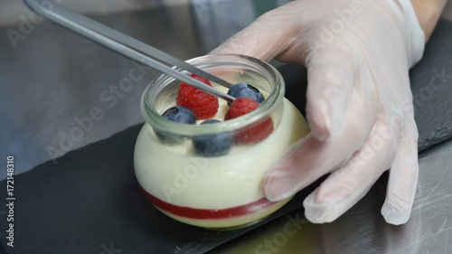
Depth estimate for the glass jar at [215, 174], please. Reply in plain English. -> Close to 332 mm.
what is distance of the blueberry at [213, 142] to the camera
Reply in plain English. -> Around 328 mm.
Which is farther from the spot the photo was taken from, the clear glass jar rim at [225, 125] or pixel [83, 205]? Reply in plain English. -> It's pixel [83, 205].
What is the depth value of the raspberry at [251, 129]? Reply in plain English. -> I'd estimate 333 mm.
